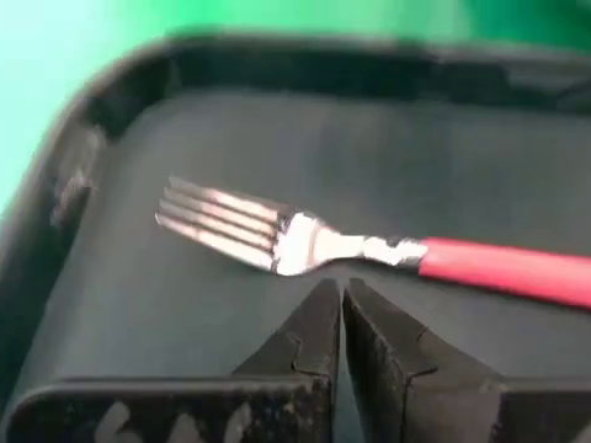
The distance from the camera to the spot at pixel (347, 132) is 7.1 inches.
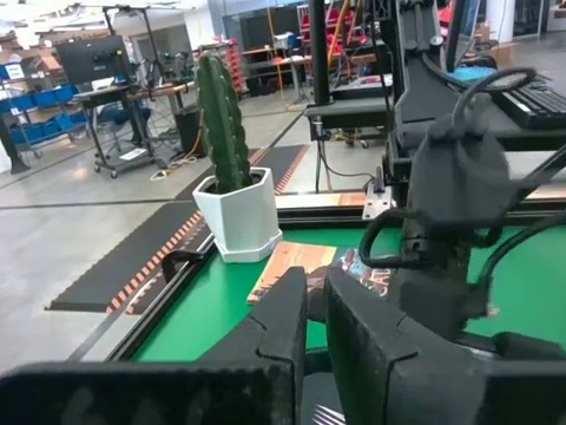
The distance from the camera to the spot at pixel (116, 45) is 149.5 inches.
